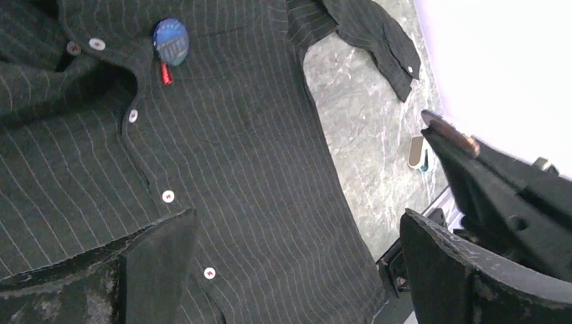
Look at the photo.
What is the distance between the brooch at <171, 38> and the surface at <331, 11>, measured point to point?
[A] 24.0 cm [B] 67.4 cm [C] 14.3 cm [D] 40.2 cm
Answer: A
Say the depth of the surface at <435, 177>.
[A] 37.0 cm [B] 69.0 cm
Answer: B
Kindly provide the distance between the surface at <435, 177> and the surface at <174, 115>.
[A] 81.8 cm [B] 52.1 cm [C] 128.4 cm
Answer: B
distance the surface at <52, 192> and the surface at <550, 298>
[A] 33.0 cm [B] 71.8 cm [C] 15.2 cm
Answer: A
